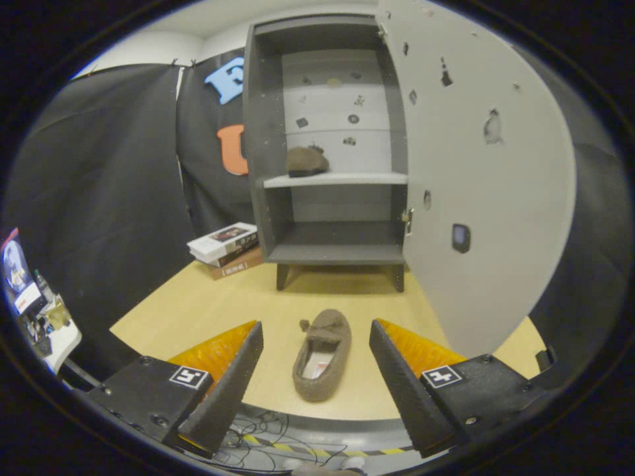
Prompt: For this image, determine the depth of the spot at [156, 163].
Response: 808 millimetres.

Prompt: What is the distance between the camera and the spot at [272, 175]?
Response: 538 millimetres.

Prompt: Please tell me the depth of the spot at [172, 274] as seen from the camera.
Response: 972 millimetres.

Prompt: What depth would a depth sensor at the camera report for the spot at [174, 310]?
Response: 492 millimetres.

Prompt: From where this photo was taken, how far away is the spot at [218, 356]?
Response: 87 millimetres.

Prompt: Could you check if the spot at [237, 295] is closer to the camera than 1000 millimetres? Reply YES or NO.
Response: YES.

